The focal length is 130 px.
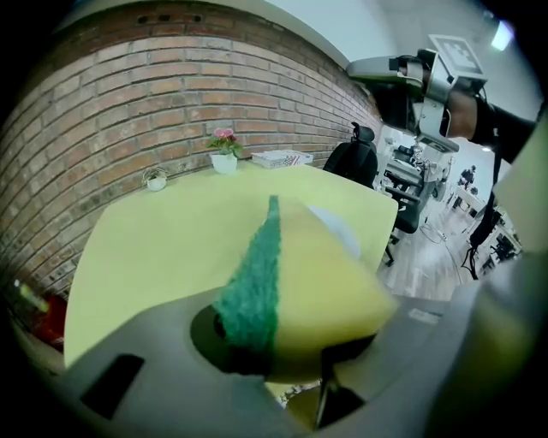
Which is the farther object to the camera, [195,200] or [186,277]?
[195,200]

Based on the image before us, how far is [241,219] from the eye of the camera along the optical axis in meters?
0.229

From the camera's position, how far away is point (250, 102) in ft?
1.432

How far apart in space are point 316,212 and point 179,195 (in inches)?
13.69

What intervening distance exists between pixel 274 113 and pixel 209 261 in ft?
2.245

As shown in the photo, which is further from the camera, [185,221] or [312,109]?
[312,109]

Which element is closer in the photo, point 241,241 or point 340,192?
point 241,241

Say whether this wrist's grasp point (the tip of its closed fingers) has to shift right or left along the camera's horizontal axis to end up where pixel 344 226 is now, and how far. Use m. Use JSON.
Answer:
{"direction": "right", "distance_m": 0.110}

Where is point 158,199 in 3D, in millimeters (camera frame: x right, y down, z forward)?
(-326, -48, 282)

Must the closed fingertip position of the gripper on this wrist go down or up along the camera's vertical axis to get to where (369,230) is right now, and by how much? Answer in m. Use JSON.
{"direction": "up", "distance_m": 0.028}

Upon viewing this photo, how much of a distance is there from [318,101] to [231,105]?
1.959ft

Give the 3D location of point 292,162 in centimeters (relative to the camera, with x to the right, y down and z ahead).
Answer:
(6.5, -23.5, 52.3)

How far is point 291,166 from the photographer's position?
51.6 centimetres

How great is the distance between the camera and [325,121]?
0.776 metres

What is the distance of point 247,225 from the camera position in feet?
0.712

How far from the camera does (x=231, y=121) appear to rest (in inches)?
17.25

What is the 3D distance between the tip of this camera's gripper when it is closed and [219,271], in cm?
8.8

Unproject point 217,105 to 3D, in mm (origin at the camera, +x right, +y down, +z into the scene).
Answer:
(-225, -420, 370)

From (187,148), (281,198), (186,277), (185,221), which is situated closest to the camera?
(186,277)

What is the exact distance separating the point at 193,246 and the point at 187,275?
0.048 m

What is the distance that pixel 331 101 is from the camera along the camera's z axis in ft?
2.325

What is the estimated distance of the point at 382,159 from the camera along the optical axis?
627 millimetres

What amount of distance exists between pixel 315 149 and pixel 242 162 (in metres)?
0.585

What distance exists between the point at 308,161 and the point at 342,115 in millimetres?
789

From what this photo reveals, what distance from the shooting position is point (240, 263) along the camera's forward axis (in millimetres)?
158

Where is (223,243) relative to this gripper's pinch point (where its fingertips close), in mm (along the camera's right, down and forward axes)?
(-87, -14, 73)

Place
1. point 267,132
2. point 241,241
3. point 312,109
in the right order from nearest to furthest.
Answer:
point 241,241
point 267,132
point 312,109
